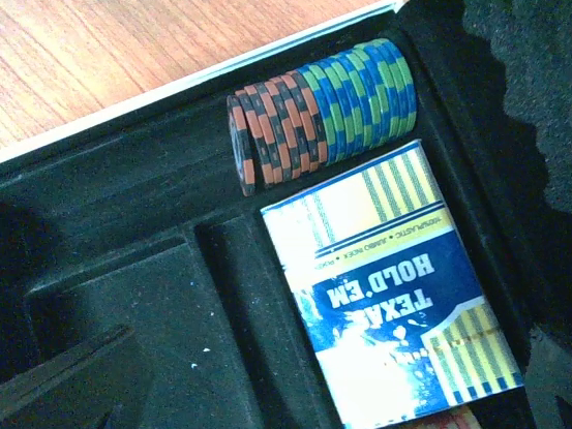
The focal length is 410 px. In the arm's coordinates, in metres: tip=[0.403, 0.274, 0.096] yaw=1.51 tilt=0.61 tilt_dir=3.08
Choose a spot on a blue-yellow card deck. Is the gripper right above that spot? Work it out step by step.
Blue-yellow card deck: at (408, 340)
Going straight down, the gripper lands at: (337, 319)
Gap right in the picture ≈ 0.025 m
Gap up in the picture ≈ -0.006 m
Picture right, in the arm's axes = (cos(yaw), sin(yaw)) = (cos(1.51), sin(1.51)) = (0.061, 0.998)
Picture up, in the arm's axes = (-sin(yaw), cos(yaw)) = (-0.998, 0.061)
Move = gap right × picture right + gap up × picture up = 0.025 × (0.061, 0.998) + (-0.006) × (-0.998, 0.061) = (0.008, 0.025) m
New position = tip + move = (0.403, 0.274) + (0.008, 0.025) = (0.411, 0.299) m
Length of the move = √(0.008² + 0.025²) = 0.026 m
Lined up (within 0.02 m)? 0.026 ≥ 0.02, so no
